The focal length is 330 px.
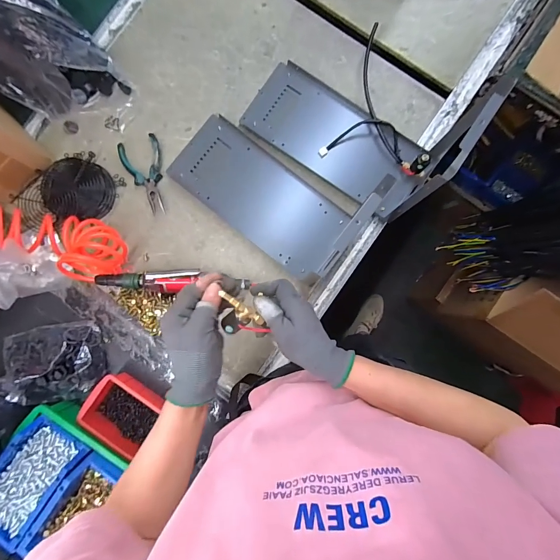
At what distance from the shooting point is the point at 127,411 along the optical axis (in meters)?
0.595

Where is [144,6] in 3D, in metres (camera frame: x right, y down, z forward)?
(-0.275, -0.555, 0.661)

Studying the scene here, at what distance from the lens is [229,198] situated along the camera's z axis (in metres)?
0.629

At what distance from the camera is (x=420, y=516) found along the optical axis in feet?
0.676

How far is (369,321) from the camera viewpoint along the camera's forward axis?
4.354 ft

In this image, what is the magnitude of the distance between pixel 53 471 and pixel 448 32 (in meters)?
1.105

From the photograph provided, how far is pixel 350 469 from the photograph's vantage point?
0.828 feet

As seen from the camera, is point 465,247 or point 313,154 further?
point 465,247

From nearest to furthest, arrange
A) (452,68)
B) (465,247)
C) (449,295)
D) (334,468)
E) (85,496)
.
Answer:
(334,468)
(85,496)
(452,68)
(465,247)
(449,295)

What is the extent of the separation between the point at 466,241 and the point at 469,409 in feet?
2.336

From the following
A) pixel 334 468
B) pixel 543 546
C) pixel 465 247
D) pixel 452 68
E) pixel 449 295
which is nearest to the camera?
pixel 543 546

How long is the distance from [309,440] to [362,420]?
0.061m

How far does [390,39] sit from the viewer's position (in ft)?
2.197

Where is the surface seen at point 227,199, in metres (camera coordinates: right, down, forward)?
(-0.101, -0.155, 0.629)

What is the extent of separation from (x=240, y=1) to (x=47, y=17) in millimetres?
356

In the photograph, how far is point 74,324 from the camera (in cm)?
60.3

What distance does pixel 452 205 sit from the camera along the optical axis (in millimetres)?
1184

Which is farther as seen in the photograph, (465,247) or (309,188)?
(465,247)

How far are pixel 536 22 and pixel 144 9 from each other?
0.811 m

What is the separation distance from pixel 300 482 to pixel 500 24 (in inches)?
36.92

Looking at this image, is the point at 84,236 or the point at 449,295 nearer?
the point at 84,236

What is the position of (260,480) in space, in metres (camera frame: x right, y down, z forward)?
(-0.016, 0.161, 0.261)

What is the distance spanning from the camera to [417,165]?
0.589 metres
